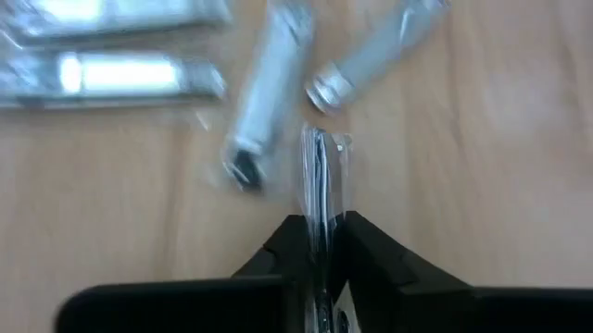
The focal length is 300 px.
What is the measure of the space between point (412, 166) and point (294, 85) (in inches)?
2.19

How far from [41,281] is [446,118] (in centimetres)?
15.3

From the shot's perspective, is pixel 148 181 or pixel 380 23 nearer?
pixel 148 181

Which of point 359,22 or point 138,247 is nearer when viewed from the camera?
point 138,247

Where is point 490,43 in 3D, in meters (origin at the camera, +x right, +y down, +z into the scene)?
(0.088, -0.057, 0.136)

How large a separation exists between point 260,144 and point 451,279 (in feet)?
0.226

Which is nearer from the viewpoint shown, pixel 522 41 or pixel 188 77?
pixel 188 77

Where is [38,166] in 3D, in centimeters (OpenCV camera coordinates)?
(-8.5, -0.1, 9.6)

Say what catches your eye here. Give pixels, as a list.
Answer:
- thin clear-wrapped stick (322, 176)

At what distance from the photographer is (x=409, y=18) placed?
129mm

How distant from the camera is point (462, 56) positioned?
5.19 inches

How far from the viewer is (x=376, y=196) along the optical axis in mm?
112

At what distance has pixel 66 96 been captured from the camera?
0.100 meters

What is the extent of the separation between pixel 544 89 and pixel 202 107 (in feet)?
0.491

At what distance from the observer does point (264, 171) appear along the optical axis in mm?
103

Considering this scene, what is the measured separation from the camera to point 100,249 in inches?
3.70

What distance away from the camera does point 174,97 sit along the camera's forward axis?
4.13 inches

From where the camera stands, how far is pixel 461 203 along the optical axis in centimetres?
11.7
